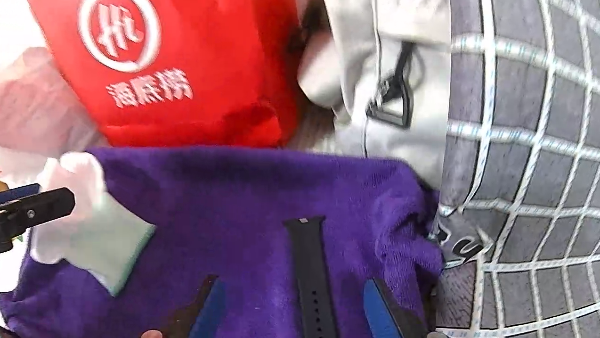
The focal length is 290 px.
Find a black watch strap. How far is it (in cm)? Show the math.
Pixel: (317, 311)
Opposite edges: (300, 315), (333, 310)
Span in pixels = sqrt((333 - 300)**2 + (315 - 310)**2) = 33 px
True span ~ 2.2 cm
Depth = focal length * true span / span in pixels = 290 * 2.2 / 33 = 19.3 cm
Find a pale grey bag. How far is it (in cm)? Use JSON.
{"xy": [397, 85], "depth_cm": 17.9}
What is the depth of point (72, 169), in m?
0.209
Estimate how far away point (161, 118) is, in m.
0.242
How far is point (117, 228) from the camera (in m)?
0.213
